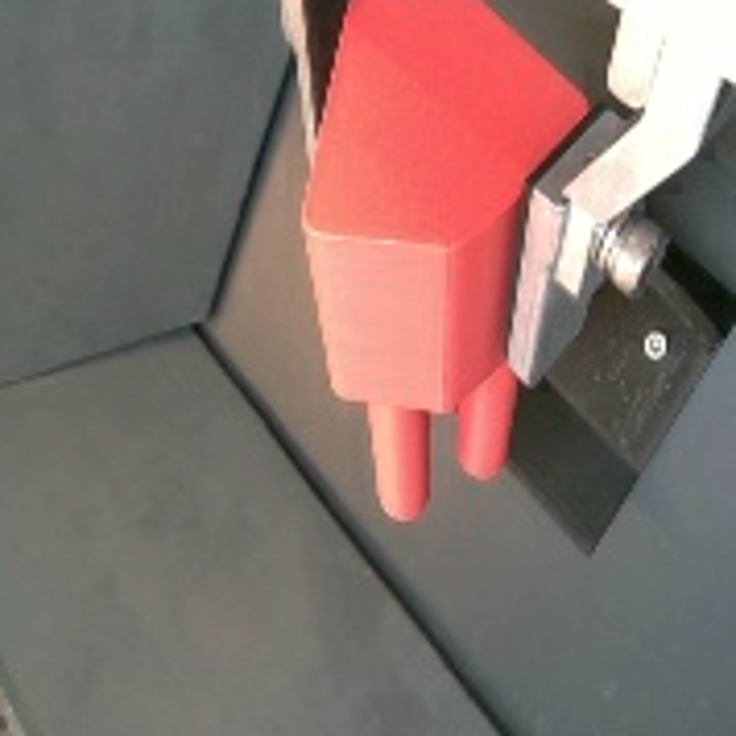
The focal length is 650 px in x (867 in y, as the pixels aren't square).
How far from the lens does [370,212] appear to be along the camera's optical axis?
4.29 inches

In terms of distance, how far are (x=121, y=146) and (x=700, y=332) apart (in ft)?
1.153

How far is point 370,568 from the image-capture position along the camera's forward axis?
1.358 ft

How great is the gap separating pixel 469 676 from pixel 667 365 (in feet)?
0.624

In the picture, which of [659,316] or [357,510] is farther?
[357,510]

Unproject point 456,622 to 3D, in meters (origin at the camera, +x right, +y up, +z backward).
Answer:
(0.055, -0.117, -0.393)

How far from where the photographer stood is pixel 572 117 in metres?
0.115

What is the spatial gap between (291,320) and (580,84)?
21.8cm

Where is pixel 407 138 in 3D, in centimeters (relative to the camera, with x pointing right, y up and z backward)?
(0.7, 3.1, -11.6)

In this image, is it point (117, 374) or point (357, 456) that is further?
point (117, 374)

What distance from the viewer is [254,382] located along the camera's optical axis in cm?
46.6

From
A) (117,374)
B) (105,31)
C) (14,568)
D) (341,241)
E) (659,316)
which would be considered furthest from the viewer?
(117,374)

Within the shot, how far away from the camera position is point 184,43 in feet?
1.290

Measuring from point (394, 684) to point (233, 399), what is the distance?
0.606ft

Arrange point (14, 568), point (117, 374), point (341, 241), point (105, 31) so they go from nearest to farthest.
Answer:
1. point (341, 241)
2. point (105, 31)
3. point (14, 568)
4. point (117, 374)

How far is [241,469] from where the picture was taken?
447 millimetres

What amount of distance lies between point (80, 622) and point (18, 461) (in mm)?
105

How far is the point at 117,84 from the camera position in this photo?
403 mm

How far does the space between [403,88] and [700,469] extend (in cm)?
24.6

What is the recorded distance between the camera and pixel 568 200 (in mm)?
102

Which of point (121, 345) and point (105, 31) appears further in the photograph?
point (121, 345)

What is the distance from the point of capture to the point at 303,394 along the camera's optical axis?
0.441 m

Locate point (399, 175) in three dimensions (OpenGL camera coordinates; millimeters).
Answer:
(5, 25, -112)
